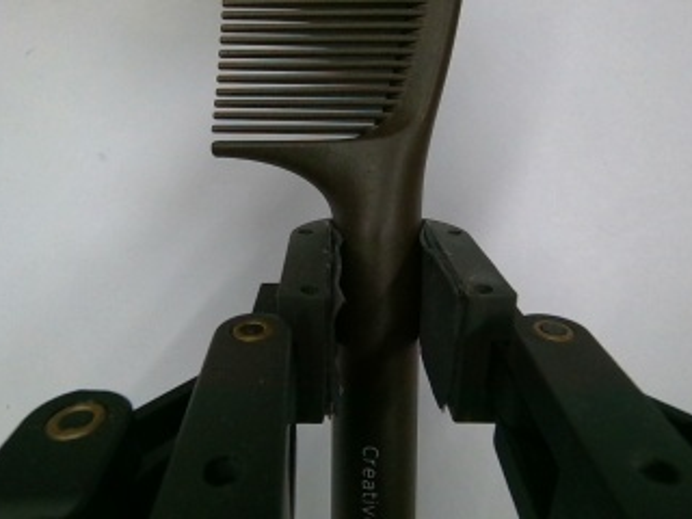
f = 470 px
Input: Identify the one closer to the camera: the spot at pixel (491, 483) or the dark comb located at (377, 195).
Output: The closer one is the dark comb located at (377, 195).
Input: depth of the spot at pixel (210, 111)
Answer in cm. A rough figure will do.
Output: It's 16 cm away.
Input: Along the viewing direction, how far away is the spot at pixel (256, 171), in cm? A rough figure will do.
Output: The camera is 16 cm from the spot at pixel (256, 171).
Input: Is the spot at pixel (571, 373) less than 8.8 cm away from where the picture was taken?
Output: yes
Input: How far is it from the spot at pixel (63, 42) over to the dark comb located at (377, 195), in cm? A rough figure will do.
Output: Approximately 15 cm.
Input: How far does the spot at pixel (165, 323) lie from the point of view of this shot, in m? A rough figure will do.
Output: About 0.15 m.
